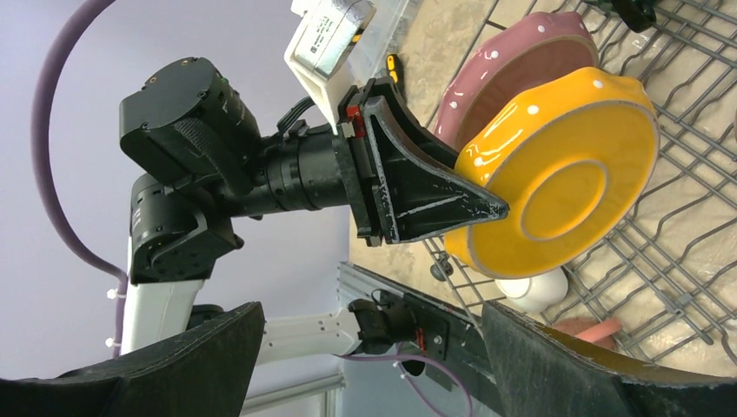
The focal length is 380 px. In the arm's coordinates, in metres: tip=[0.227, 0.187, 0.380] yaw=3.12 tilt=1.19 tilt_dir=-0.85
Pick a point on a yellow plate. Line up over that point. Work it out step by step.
Yellow plate: at (561, 155)
Going straight down, the gripper lands at: (718, 256)
Error right in the image ≈ -0.029 m
Error up in the image ≈ 0.079 m
Image right, in the arm's axes = (cos(yaw), sin(yaw)) = (cos(3.12), sin(3.12)) = (-1.000, 0.022)
Image up, in the arm's axes = (-sin(yaw), cos(yaw)) = (-0.022, -1.000)
Move = error right × image right + error up × image up = -0.029 × (-1.000, 0.022) + 0.079 × (-0.022, -1.000) = (0.027, -0.080) m
New position = tip + move = (0.227, 0.187) + (0.027, -0.080) = (0.254, 0.107) m
Length of the move = √(0.027² + (-0.080)²) = 0.084 m
Lined up to begin with (within 0.02 m)? 0.084 ≥ 0.02, so no
